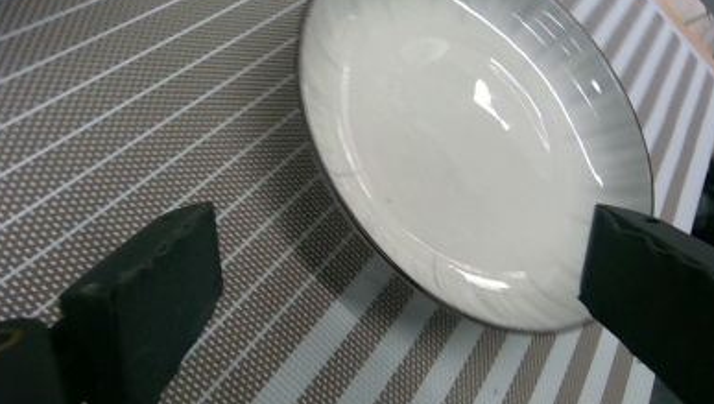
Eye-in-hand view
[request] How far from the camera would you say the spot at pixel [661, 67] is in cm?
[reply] Roughly 30.0 cm
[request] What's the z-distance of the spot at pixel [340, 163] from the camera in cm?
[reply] Roughly 15.3 cm
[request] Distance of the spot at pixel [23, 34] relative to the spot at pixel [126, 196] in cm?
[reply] Roughly 6.5 cm
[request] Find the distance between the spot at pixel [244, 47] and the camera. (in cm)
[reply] Roughly 16.4 cm
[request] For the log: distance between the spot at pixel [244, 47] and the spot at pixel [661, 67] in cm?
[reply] Roughly 31.4 cm
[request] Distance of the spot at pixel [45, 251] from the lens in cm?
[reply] Roughly 11.8 cm
